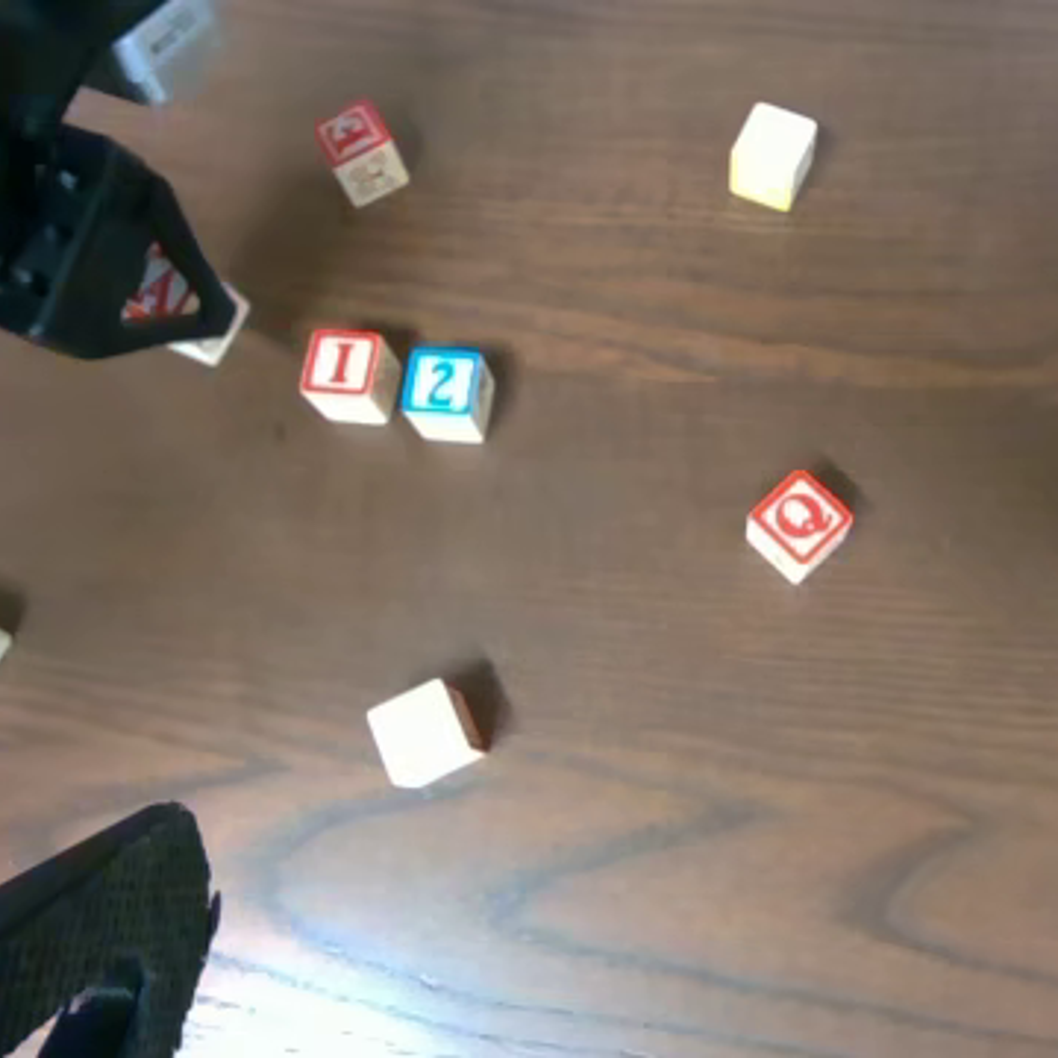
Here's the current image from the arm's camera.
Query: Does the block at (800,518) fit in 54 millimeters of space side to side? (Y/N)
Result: Y.
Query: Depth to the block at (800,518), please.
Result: ~373 millimeters.
